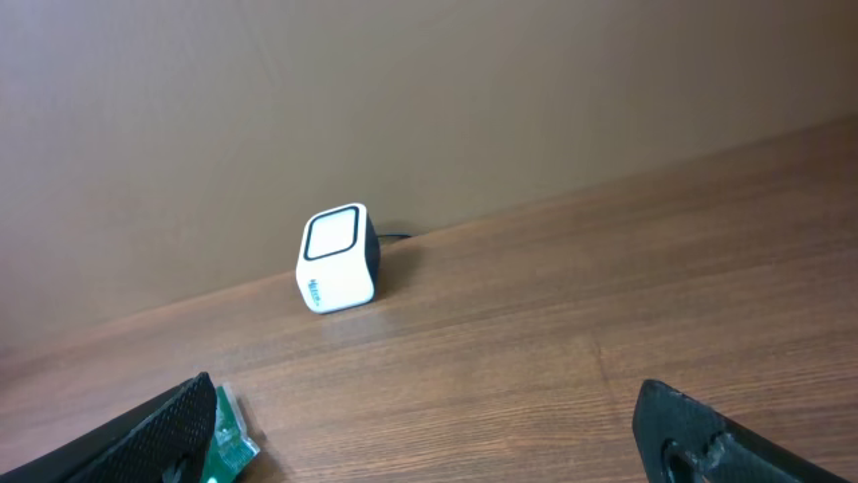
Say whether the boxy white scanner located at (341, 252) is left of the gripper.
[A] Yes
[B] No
[A]
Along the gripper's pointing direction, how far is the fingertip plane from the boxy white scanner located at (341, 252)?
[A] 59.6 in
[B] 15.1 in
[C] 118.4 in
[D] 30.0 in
[B]
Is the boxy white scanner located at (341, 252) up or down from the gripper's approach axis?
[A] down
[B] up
[A]
